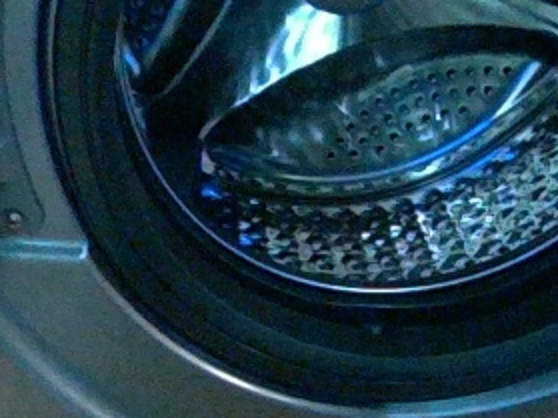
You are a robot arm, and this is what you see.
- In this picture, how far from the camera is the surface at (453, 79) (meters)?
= 0.830
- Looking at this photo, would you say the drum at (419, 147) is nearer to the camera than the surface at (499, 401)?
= No.
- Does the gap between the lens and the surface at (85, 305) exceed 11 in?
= Yes.
